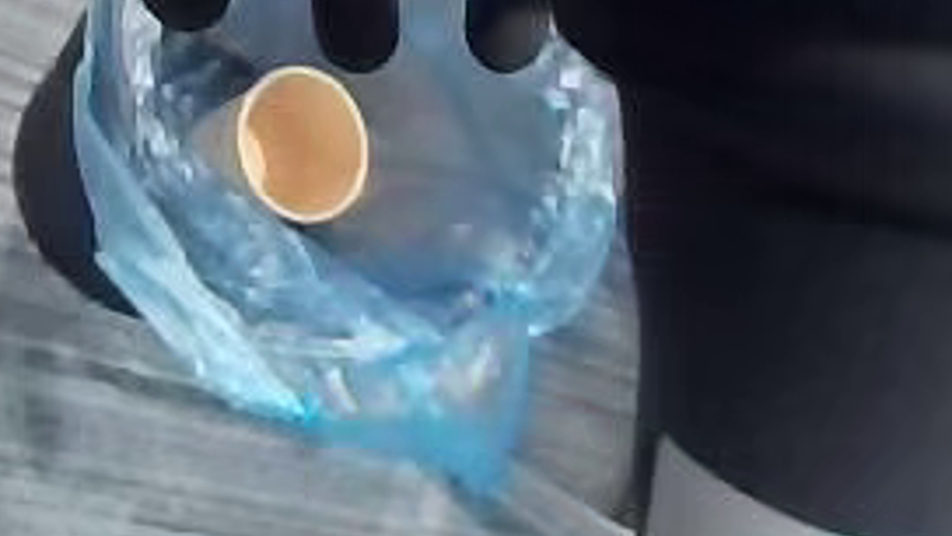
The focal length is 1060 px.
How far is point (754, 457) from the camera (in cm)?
6.5
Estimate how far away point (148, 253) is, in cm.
34.1
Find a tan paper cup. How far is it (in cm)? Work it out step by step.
Location: (292, 141)
Edges: (246, 95), (352, 202)
Size in pixels = √((352 - 246)² + (202 - 95)²) = 151 px
Physical size ≈ 8.1 cm
Distance from the camera = focal length · physical size / size in pixels = 1060 · 8.1 / 151 = 56.9 cm
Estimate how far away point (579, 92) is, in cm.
50.9
